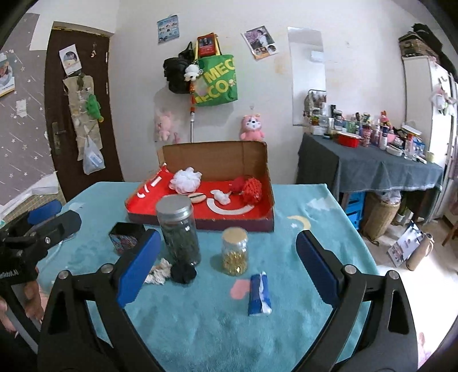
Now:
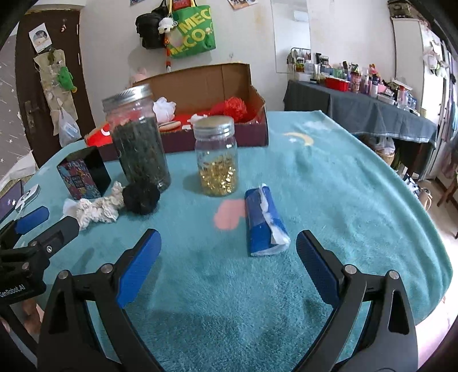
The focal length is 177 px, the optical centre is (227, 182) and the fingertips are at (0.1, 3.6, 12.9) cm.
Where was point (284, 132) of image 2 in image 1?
[289, 216]
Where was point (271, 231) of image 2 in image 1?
[261, 305]
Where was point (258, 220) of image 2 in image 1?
[256, 297]
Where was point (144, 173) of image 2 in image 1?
[185, 257]
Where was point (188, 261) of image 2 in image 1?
[213, 315]
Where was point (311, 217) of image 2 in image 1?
[290, 296]
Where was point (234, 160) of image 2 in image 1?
[245, 254]
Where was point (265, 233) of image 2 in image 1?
[258, 305]
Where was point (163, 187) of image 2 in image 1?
[196, 263]
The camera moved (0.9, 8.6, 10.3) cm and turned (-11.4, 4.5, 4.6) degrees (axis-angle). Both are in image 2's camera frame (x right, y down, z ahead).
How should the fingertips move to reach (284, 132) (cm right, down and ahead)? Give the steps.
Match in image 1: (289, 216)
Lens distortion: too large to triangulate
Estimated depth ≈ 32.9 cm
Right of the camera ≈ 11.4 cm
Down from the camera ≈ -9.9 cm
Offset = (right, down, depth) − fingertips = (11.4, -9.9, 32.9) − (0.1, 3.6, 12.9) = (11.3, -13.5, 20.0) cm
Between the fingers? no
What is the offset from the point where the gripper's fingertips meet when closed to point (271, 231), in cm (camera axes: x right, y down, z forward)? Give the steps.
Match in image 1: (261, 305)
Lens distortion: too large to triangulate
Estimated depth ≈ 13.0 cm
Right of the camera ≈ 3.4 cm
Down from the camera ≈ 3.8 cm
Offset = (right, down, depth) − fingertips = (3.4, 3.8, 13.0) − (0.1, 3.6, 12.9) = (3.3, 0.2, 0.1) cm
Between the fingers? maybe
